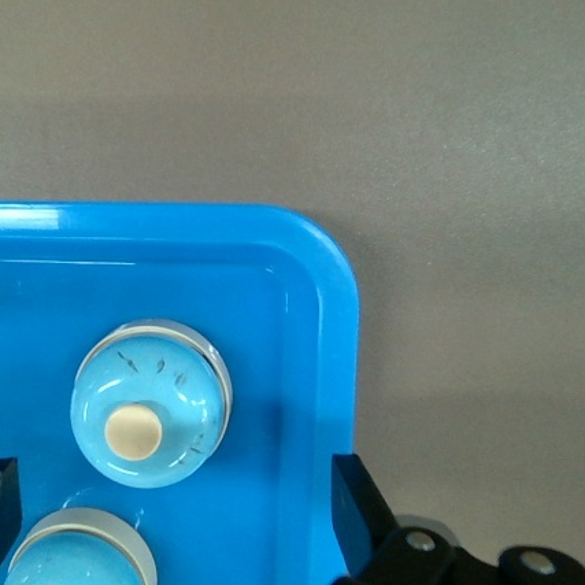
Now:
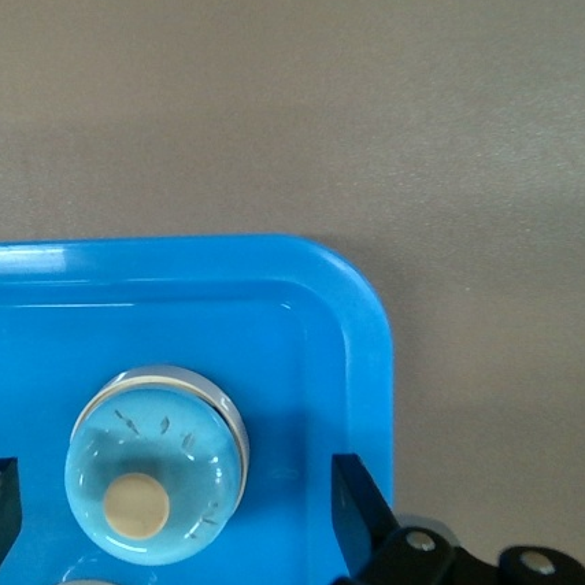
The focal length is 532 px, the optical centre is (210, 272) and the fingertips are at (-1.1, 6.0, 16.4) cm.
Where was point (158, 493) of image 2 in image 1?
[152, 422]
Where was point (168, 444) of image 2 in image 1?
[163, 381]
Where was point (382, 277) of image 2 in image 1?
[356, 249]
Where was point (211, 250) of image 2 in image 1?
[208, 215]
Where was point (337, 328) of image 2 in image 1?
[313, 289]
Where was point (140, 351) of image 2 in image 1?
[141, 305]
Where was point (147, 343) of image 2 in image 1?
[147, 299]
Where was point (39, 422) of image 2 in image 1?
[46, 365]
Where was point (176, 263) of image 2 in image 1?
[176, 226]
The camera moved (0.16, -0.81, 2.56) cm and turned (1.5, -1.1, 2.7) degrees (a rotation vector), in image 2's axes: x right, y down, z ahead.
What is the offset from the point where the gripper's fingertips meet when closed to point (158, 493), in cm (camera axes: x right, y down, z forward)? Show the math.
In image 1: (152, 422)
Lens distortion: small
Corrected for the turn = (152, 422) rotated by (-1.5, 1.1, -2.7) degrees = (169, 439)
Disparity in y = 439 − 493 = -54 px
Pixels from centre = 439 − 272 = 167 px
Depth = (focal length × move down − pixels from centre × move ahead) ÷ disparity = (532 × (-0.81) − 167 × 2.56) ÷ (-54) = (-430.92 − 427.52) ÷ (-54) = -858.44 ÷ (-54) = 15.9 cm
Right of the camera = (x − centre x) × depth ÷ focal length = (158 − 210) × 15.9 ÷ 532 = -1.6 cm
Down from the camera = (y − centre y) × depth ÷ focal length = (493 − 272) × 15.9 ÷ 532 = 6.6 cm
From the fingertips = (right, down, depth) − fingertips = (-1.6, 6.6, 15.9) − (-1.1, 6.0, 16.4) = (-0.5, 0.6, -0.5) cm
Between the fingers? yes
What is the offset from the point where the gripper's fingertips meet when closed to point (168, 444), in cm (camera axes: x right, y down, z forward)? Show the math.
In image 1: (163, 381)
Lens distortion: small
Corrected for the turn = (163, 381) rotated by (-1.5, 1.1, -2.7) degrees = (179, 397)
Disparity in y = 397 − 444 = -47 px
Pixels from centre = 397 − 272 = 125 px
Depth = (focal length × move down − pixels from centre × move ahead) ÷ disparity = (532 × (-0.81) − 125 × 2.56) ÷ (-47) = (-430.92 − 320) ÷ (-47) = -750.92 ÷ (-47) = 16.0 cm
Right of the camera = (x − centre x) × depth ÷ focal length = (168 − 210) × 16.0 ÷ 532 = -1.3 cm
Down from the camera = (y − centre y) × depth ÷ focal length = (444 − 272) × 16.0 ÷ 532 = 5.2 cm
From the fingertips = (right, down, depth) − fingertips = (-1.3, 5.2, 16.0) − (-1.1, 6.0, 16.4) = (-0.2, -0.8, -0.4) cm
Between the fingers? yes
